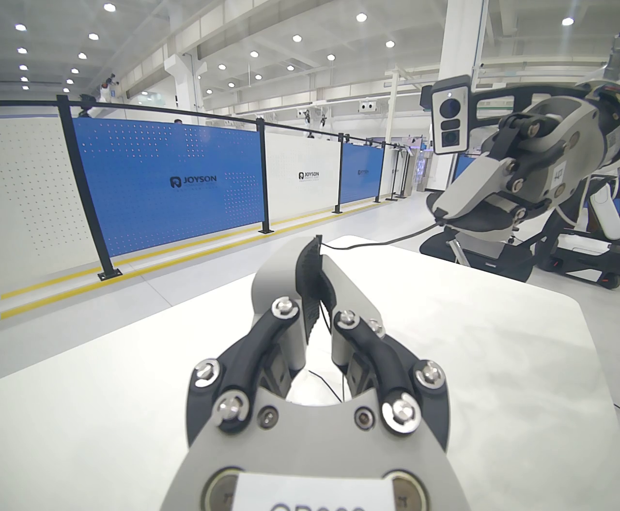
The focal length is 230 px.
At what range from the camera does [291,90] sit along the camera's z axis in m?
5.238

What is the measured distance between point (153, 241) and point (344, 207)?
289.1 centimetres

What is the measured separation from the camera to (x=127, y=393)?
0.819 ft

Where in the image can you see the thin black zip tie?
(369, 244)

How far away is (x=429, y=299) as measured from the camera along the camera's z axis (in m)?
0.442

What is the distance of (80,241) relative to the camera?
1405 mm

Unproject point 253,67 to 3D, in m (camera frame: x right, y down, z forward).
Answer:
(-1.377, -4.187, 4.945)

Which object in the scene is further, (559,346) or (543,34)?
(543,34)

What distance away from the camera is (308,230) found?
9.224 ft

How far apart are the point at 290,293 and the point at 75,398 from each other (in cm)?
32.8

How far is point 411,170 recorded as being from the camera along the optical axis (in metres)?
4.645

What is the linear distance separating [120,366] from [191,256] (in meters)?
1.862

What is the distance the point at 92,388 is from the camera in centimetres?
25.1

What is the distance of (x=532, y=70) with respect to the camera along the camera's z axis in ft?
12.646

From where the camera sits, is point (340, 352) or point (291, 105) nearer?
point (340, 352)

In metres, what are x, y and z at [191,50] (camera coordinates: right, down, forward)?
(-2.441, -4.014, 4.251)

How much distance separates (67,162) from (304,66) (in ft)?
17.876

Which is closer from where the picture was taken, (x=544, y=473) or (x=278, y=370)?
(x=278, y=370)
